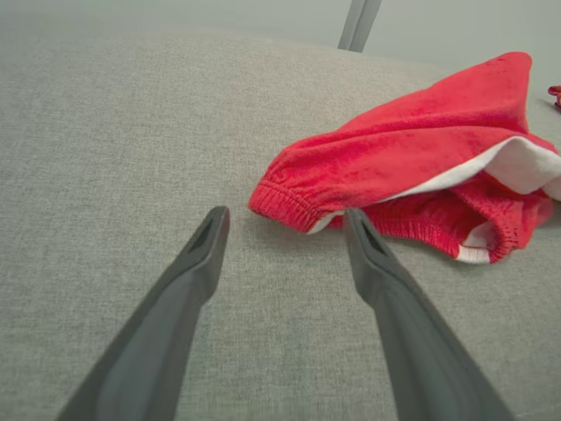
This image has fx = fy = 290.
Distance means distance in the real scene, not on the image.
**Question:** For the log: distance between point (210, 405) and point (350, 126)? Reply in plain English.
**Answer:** It comes to 6.5 inches.

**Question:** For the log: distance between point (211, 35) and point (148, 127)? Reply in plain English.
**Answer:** It comes to 8.3 inches.

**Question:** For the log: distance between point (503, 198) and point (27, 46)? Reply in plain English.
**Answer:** It comes to 16.9 inches.

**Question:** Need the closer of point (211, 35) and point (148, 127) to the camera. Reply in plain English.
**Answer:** That would be point (148, 127).

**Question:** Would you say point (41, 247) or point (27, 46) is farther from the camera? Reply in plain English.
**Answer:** Point (27, 46), I'd say.

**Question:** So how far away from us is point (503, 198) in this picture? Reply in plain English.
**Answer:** Around 7.3 inches.

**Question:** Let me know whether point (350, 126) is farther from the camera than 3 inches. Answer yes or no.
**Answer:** yes

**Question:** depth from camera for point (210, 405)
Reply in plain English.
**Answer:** Looks like 4.8 inches.

